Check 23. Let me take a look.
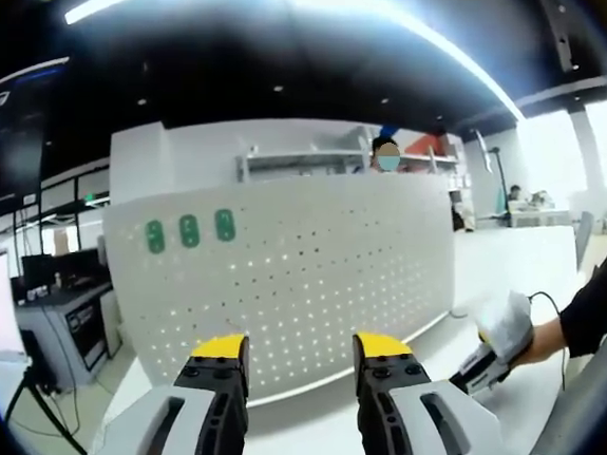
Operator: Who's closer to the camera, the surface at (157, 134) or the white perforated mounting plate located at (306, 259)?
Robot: white perforated mounting plate located at (306, 259)
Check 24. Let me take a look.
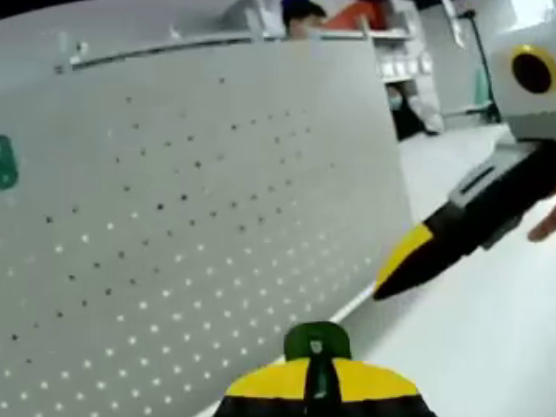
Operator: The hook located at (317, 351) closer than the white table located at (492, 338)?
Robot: yep
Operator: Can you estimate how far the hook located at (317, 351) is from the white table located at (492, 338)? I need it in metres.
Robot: 0.31
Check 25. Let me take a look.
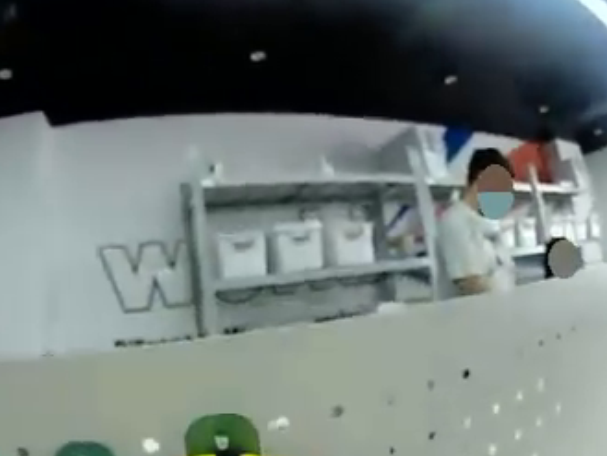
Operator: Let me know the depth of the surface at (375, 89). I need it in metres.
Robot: 2.91
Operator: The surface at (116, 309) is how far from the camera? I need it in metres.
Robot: 2.27
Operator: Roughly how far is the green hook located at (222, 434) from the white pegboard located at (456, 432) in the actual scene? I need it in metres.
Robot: 0.13
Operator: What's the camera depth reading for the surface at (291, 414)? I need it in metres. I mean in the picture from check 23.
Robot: 0.27
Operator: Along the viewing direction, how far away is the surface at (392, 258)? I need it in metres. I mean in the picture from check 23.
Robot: 0.40
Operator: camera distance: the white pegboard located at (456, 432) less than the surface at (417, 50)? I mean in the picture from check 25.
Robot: yep
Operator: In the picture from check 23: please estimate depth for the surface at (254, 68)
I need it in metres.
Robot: 1.84
